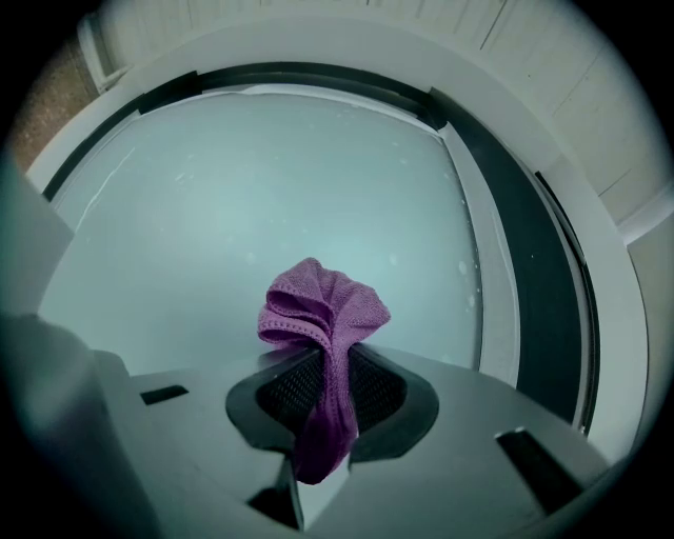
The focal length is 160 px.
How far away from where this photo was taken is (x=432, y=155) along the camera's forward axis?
28.4cm

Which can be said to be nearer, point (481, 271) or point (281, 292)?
point (281, 292)

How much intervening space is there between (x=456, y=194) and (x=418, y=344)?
275mm

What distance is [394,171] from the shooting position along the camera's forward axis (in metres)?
0.225

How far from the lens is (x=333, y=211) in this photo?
172 millimetres

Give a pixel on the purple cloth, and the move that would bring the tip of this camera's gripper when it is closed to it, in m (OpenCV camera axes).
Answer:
(322, 315), offset (-0.003, -0.022, -0.006)

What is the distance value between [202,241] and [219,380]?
5.38 inches

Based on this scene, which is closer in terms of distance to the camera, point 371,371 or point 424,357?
point 371,371

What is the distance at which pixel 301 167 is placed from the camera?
0.633ft

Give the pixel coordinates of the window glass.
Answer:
(263,200)

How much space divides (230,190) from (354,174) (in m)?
0.165

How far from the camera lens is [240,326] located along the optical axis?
0.115 m

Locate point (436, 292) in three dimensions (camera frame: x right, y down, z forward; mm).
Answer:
(107, 28, 156)

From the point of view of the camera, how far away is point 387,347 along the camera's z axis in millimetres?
128

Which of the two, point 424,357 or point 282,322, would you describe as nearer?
point 282,322

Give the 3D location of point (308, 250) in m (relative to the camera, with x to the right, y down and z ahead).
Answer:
(-0.029, -0.016, 0.150)

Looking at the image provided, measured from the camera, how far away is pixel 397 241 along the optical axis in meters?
0.172

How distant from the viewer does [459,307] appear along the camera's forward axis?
0.154 m

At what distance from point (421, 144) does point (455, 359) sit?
1.409 ft
